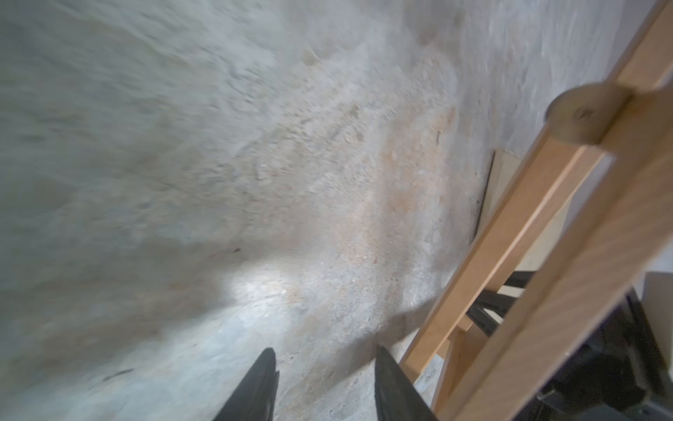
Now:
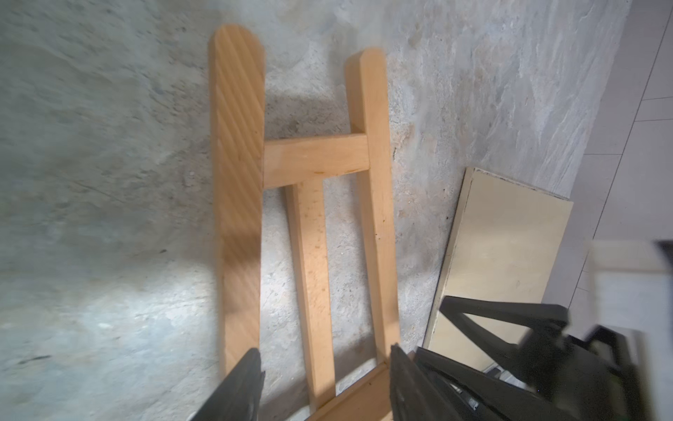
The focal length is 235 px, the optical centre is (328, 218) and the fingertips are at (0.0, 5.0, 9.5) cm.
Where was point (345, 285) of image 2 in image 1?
[393, 274]
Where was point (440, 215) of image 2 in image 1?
[472, 199]
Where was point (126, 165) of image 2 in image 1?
[204, 159]
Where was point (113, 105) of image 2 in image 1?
[191, 92]
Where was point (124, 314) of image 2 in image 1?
[201, 319]
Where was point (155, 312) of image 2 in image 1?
[229, 315]
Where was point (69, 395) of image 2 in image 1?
[151, 408]
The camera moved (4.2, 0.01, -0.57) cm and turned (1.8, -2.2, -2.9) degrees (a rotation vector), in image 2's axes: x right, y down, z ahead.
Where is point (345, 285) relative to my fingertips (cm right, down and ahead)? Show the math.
Same point in image 1: (393, 274)
Lens distortion: small
With the camera's turn undone = (393, 274) rotated by (-1.8, 2.2, 2.9) degrees = (400, 286)
Parallax in x = 400 - 345 = 55 px
Pixels from centre = 400 - 328 = 72 px
Depth = (focal length * move right - pixels from centre * move ahead) / parallax = (235 * 4.2 - 72 * (-0.57)) / 55 = (987 - (-41.04)) / 55 = 1028.04 / 55 = 18.7 cm
Right of the camera ≈ 1.4 cm
Down from the camera ≈ 4.9 cm
From the fingertips = (right, down, depth) - fingertips = (1.4, 4.9, 18.7) - (0.0, 5.0, 9.5) = (1.4, -0.1, 9.2) cm
Between the fingers? no
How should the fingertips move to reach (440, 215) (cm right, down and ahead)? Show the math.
Same point in image 1: (472, 199)
Lens distortion: small
With the camera's turn undone = (472, 199) rotated by (-1.8, 2.2, 2.9) degrees = (485, 214)
Parallax in x = 485 - 440 = 45 px
Pixels from centre = 485 - 328 = 157 px
Depth = (focal length * move right - pixels from centre * move ahead) / parallax = (235 * 4.2 - 157 * (-0.57)) / 45 = (987 - (-89.49)) / 45 = 1076.49 / 45 = 23.9 cm
Right of the camera = (x - centre x) * depth / focal length = (440 - 328) * 23.9 / 235 = 11.4 cm
Down from the camera = (y - centre y) * depth / focal length = (215 - 218) * 23.9 / 235 = -0.3 cm
From the fingertips = (right, down, depth) - fingertips = (11.4, -0.3, 23.9) - (0.0, 5.0, 9.5) = (11.4, -5.3, 14.4) cm
Between the fingers? no
